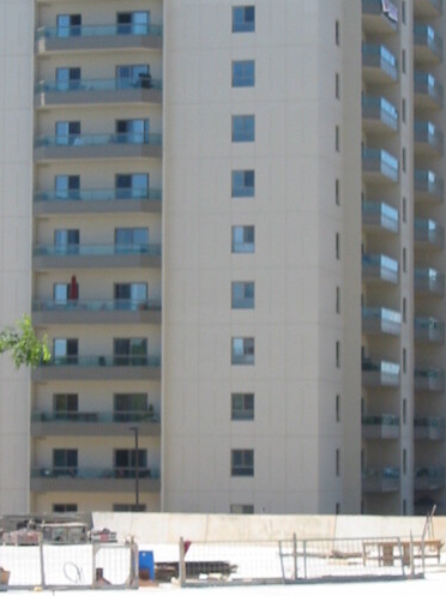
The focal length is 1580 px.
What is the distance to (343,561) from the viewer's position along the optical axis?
1935 inches

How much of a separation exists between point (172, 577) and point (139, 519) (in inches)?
788

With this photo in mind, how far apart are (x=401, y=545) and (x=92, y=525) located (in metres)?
23.0

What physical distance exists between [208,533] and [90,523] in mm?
7237

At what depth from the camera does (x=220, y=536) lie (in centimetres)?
6181

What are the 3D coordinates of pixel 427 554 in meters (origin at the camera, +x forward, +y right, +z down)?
(51.43, 6.57, 8.24)

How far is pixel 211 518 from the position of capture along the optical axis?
6259 cm

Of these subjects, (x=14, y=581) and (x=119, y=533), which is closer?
(x=14, y=581)

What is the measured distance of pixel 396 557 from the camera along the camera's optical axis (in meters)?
49.7

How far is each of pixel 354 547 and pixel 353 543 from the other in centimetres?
72

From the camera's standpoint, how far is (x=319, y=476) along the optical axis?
8015 centimetres

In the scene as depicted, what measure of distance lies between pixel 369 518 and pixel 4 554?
52.4ft

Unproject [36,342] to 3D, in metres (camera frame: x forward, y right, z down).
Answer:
(23.19, -2.74, 0.65)

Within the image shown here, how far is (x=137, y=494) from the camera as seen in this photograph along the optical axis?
3156 inches

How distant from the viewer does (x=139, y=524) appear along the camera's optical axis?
65.0m

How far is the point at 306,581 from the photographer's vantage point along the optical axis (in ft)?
144

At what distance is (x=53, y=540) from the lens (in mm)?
58119

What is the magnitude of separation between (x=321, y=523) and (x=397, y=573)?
16768mm

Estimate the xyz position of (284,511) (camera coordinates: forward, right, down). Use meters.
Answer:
(79.09, 3.06, 10.59)
